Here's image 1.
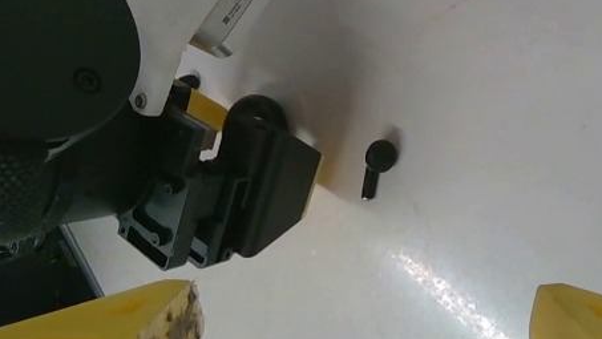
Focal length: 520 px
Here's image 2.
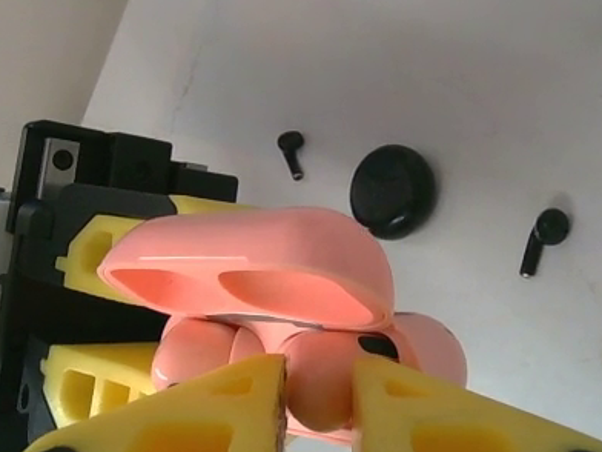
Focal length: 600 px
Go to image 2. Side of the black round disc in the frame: right.
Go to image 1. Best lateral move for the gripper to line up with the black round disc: left.
